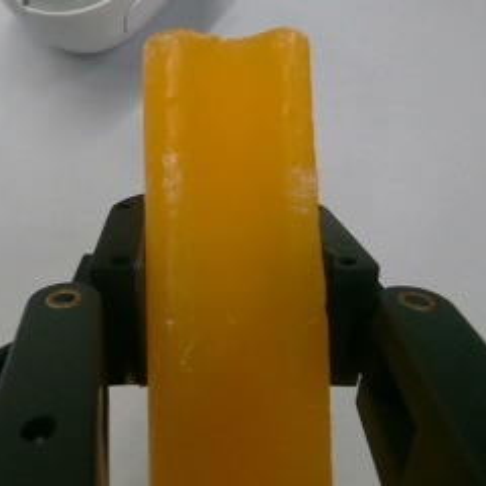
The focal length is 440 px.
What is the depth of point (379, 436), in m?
0.073
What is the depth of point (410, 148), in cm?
23.6
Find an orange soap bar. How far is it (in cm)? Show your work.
Position in the image: (237, 339)
Opposite edges: (147, 260), (321, 256)
Size in the image = √((321 - 147)² + (260 - 256)²) = 174 px
Real size ≈ 3.2 cm
Depth = focal length × real size / size in the image = 440 × 3.2 / 174 = 8.1 cm
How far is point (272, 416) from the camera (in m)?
0.077
